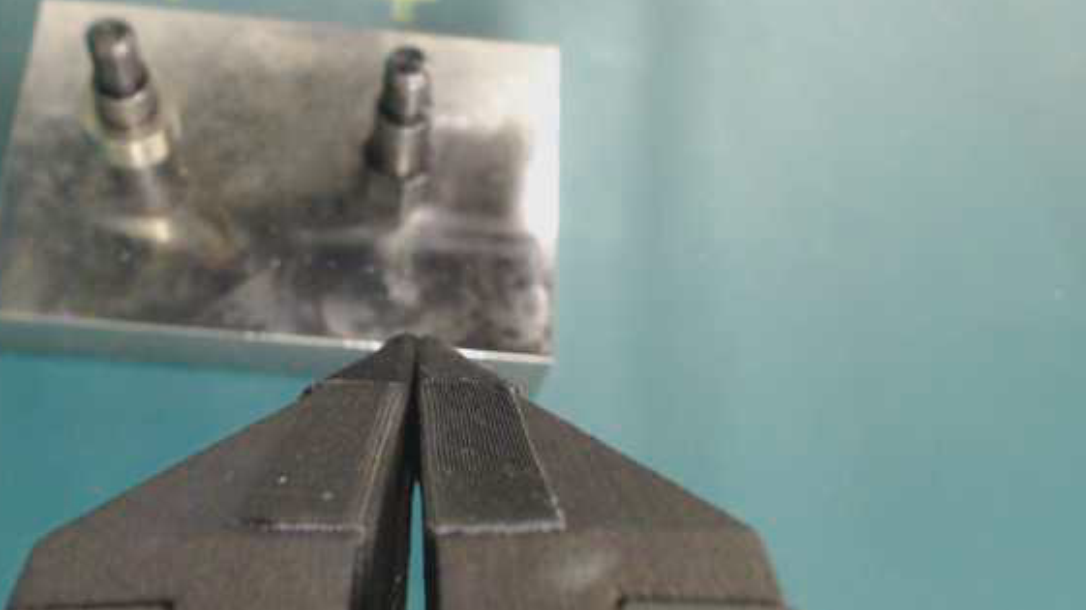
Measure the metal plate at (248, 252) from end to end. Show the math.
True size: about 14.9 cm
Endpoints: (5, 168), (556, 223)
Apparent size = sqrt((556 - 5)^2 + (223 - 168)^2) = 554 px
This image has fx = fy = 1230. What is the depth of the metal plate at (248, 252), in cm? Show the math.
Depth = focal length * true size / apparent size = 1230 * 14.9 / 554 = 33.1 cm
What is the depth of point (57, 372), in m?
0.33
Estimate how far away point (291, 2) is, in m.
0.39
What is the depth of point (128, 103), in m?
0.30
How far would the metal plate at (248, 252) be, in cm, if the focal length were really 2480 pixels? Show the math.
Depth = focal length * true size / apparent size = 2480 * 14.9 / 554 = 66.7 cm
